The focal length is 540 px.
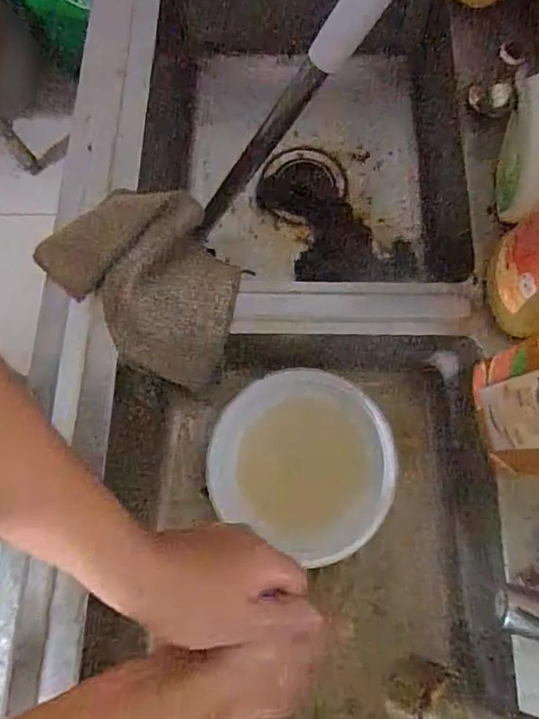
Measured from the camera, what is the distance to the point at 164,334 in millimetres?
459

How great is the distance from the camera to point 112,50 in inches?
45.81

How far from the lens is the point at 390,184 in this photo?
0.66 m

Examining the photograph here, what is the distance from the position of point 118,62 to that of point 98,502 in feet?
3.73

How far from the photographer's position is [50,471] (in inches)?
13.68

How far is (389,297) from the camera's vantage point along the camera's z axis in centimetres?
46.0

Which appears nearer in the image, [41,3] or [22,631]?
[22,631]

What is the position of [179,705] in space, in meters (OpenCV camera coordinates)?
(-0.049, 0.196, 0.349)

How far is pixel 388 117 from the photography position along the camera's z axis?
66.9cm

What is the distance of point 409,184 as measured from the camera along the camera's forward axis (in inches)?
25.70

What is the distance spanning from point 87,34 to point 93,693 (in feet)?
4.11

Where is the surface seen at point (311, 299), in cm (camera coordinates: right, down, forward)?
(3.8, -5.5, 46.4)

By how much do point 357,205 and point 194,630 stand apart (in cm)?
49.7

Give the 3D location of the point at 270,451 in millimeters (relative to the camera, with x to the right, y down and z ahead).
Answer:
(6, 115, 739)

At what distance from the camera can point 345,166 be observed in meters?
0.69

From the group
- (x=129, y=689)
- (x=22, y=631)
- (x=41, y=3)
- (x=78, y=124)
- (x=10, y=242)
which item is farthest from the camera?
(x=10, y=242)

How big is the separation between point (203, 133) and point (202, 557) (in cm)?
64.0

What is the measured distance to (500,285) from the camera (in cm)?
42.2

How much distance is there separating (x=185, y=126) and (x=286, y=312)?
1.564 feet

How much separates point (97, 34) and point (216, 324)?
103.2 cm

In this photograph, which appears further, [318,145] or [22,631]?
[318,145]

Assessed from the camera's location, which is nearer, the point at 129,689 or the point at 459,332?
the point at 129,689

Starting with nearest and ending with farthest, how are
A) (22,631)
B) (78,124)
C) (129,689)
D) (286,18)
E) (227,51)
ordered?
1. (129,689)
2. (22,631)
3. (286,18)
4. (227,51)
5. (78,124)
